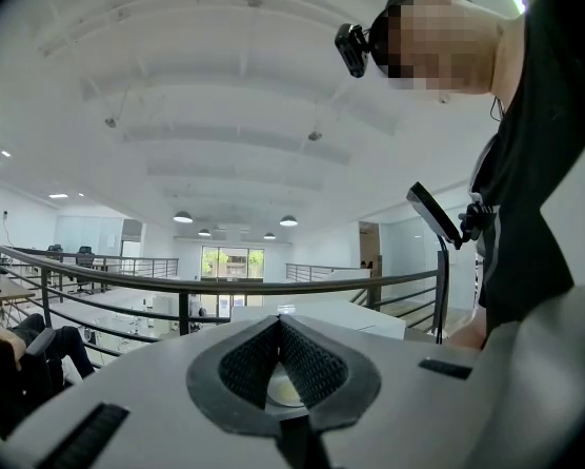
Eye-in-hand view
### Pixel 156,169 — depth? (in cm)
It's roughly 360.6 centimeters from the lens.

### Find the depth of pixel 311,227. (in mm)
It's roughly 6131 millimeters from the lens.

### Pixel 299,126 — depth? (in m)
It's about 3.036 meters away.

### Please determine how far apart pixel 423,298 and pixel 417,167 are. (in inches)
About 135.3 inches.

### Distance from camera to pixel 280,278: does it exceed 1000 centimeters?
nope

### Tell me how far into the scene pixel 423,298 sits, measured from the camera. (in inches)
About 140.2 inches.

